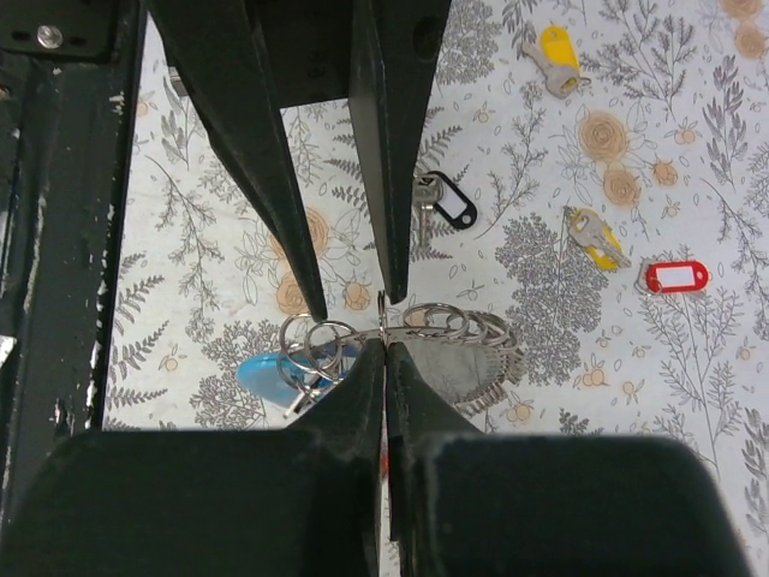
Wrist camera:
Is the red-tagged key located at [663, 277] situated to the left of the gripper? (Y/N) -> N
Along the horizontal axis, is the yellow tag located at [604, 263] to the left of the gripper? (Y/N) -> N
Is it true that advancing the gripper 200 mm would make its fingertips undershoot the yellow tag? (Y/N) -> N
